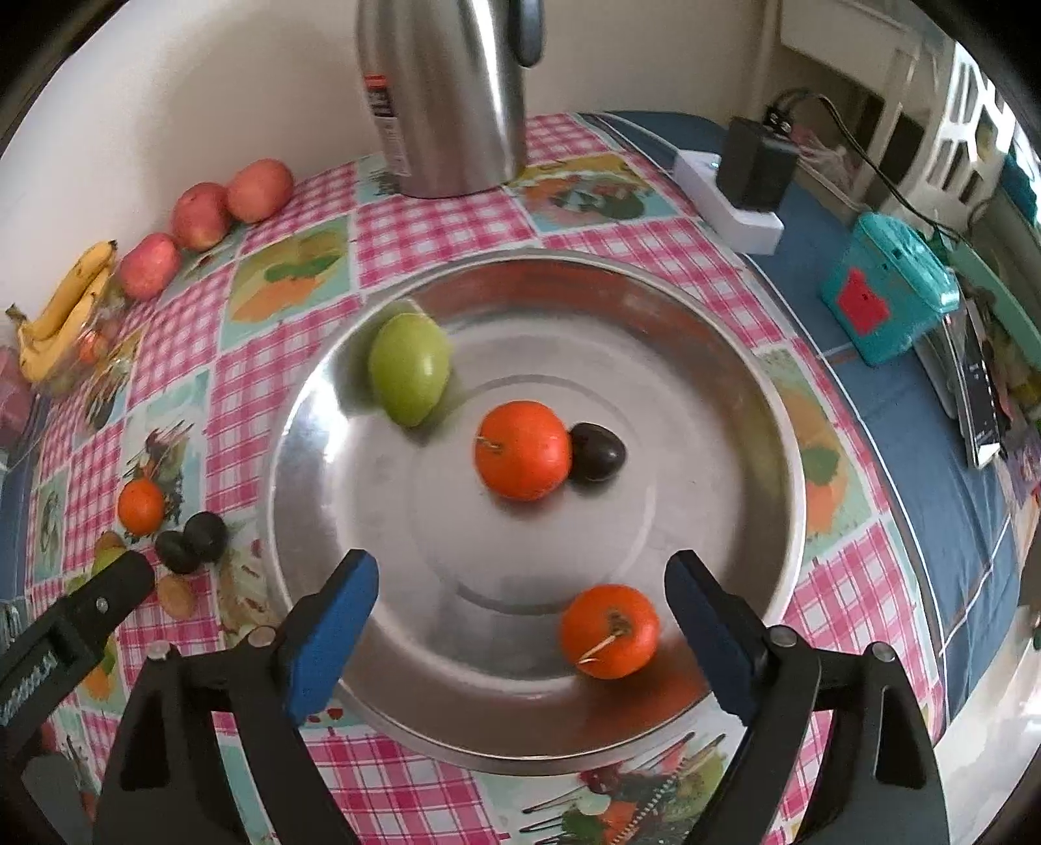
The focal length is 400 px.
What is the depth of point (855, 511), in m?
0.158
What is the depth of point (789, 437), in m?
0.143
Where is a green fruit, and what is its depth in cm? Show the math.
Location: (410, 356)
Edges: (386, 411), (432, 319)
Size in pixels = √((432 − 386)² + (411 − 319)²) = 103 px
Physical size ≈ 4.8 cm
Distance = focal length × physical size / size in pixels = 400 × 4.8 / 103 = 18.6 cm
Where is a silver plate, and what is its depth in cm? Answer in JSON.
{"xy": [457, 667], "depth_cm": 14.6}
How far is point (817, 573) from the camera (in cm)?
14.9
